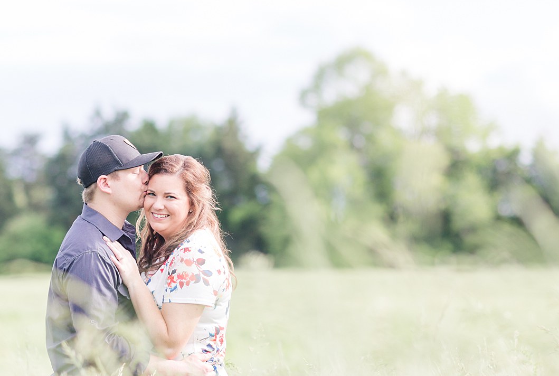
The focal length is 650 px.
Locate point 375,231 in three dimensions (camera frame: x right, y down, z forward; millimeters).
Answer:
(524, 240, 3599)

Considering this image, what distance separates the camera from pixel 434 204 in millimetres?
3288

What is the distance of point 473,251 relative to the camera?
4.12 m

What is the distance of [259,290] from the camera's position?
403 cm

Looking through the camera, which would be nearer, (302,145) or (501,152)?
(501,152)

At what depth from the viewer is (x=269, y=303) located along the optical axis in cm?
400

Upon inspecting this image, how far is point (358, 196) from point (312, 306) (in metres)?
0.75

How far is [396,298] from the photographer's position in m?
4.72

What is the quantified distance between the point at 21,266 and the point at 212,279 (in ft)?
3.79

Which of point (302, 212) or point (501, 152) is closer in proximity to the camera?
point (302, 212)

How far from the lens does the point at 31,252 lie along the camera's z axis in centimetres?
4123

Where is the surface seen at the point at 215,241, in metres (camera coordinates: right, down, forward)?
(-0.41, 0.34, 4.17)

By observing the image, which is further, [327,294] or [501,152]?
[501,152]

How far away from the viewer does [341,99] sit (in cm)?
4164

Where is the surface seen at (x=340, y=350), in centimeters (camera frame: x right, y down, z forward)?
(36, 96, 382)

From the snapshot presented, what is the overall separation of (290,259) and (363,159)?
120 feet

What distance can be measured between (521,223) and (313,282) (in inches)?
66.0

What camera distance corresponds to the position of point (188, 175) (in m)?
4.26

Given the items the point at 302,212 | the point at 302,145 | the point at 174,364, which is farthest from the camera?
the point at 302,145

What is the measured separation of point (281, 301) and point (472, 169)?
2.29m

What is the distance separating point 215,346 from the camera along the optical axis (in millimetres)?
4055

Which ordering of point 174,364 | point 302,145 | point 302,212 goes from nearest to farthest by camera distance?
1. point 302,212
2. point 174,364
3. point 302,145

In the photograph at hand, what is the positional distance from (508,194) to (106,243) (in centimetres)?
257
